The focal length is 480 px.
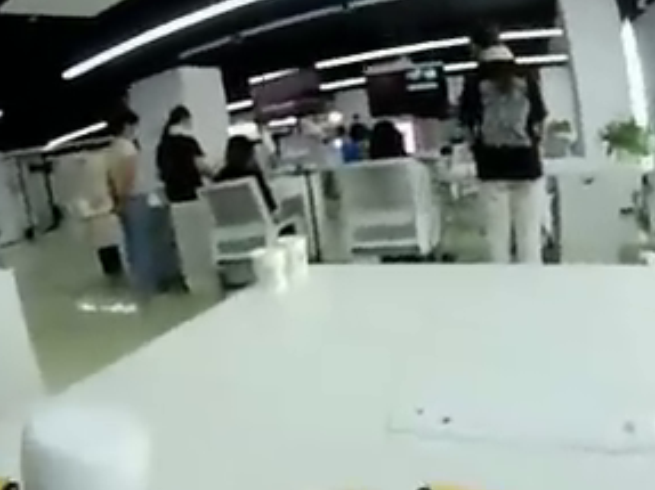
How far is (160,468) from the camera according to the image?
414 mm

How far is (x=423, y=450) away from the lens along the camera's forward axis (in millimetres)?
420

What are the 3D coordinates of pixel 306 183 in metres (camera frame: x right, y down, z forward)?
(-0.147, -0.466, 3.649)

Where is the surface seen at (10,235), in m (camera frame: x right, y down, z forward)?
(-3.485, -0.155, 4.527)

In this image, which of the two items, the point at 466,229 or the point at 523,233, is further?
the point at 466,229

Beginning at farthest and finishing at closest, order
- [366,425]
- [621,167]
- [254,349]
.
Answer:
[621,167], [254,349], [366,425]

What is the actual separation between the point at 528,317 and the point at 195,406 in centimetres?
50.1

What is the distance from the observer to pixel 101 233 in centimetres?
460.5

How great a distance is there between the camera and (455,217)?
309.0 centimetres

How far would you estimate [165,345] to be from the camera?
2.456 feet

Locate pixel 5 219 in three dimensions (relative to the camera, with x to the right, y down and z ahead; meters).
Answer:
(-3.573, -0.345, 4.552)

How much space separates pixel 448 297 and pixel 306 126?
9.552 ft

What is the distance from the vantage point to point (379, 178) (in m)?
2.769

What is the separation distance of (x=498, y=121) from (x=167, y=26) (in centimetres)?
341.1

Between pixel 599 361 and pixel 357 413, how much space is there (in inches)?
12.49

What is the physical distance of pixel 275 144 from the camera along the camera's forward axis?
366.5cm

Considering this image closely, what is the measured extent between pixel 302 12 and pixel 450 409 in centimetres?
540.0

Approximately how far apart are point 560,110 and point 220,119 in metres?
4.065

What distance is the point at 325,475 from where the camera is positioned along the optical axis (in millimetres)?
397

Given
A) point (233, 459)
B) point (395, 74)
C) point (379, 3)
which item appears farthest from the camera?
point (379, 3)

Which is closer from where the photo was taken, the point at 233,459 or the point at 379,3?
the point at 233,459

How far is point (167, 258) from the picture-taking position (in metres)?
3.793

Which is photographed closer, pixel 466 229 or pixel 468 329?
pixel 468 329
